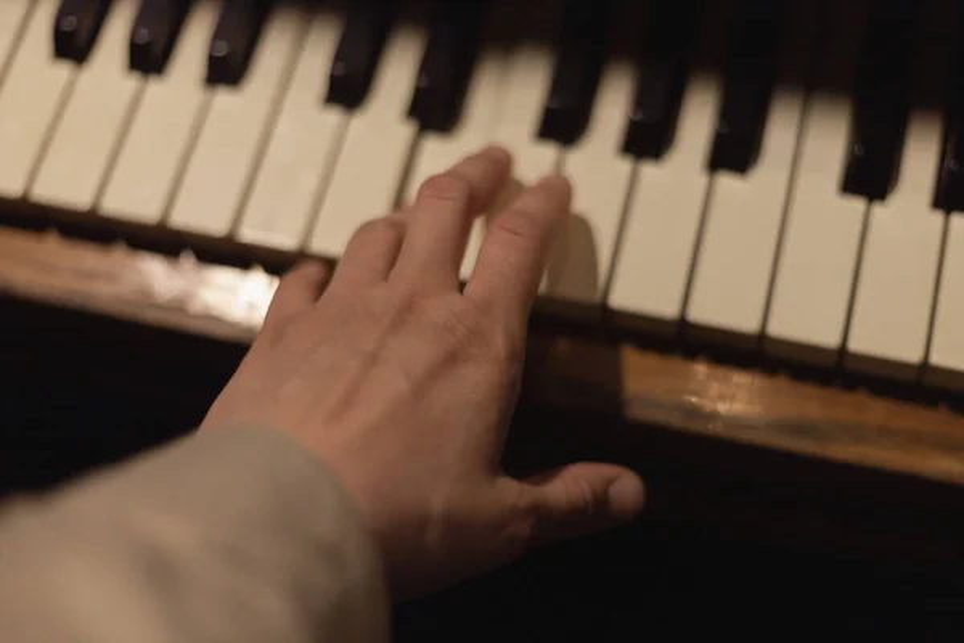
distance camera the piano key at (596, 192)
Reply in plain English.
The photo places the piano key at (596, 192) at a depth of 0.648 m.
